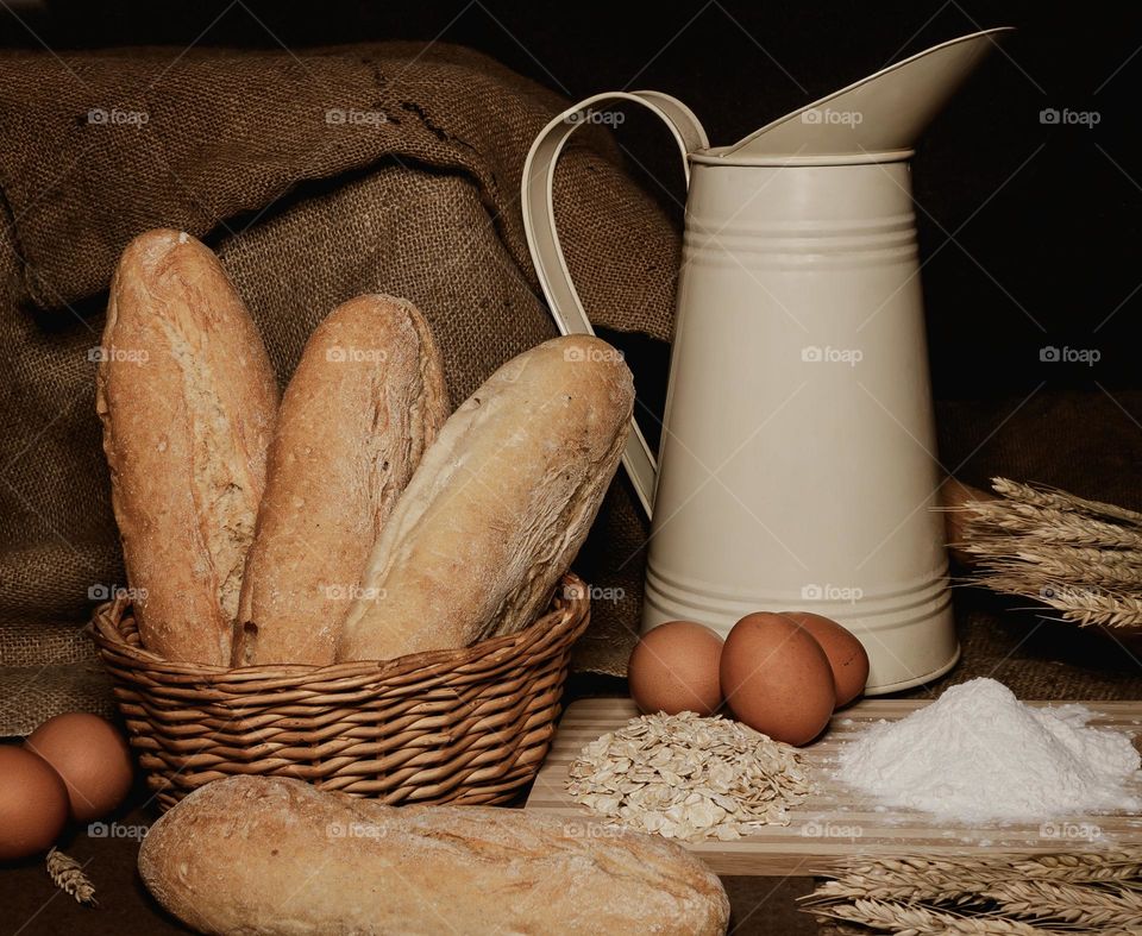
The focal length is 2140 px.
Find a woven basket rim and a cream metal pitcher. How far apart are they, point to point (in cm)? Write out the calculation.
Woven basket rim: pixel (456, 658), depth: about 82.0 cm
Cream metal pitcher: pixel (794, 368), depth: about 93.6 cm
Offset across the image: about 18.4 cm
Depth offset = 93.6 - 82.0 = 11.6 cm
Distance = sqrt(offset across the image^2 + depth offset^2) = sqrt(18.4^2 + 11.6^2) = 21.8 cm
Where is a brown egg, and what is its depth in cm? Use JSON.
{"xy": [777, 678], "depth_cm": 88.9}
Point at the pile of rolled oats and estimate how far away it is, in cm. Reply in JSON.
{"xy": [689, 778], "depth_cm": 86.2}
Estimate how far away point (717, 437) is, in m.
0.956
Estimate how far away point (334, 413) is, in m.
0.863
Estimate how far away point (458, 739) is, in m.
0.847
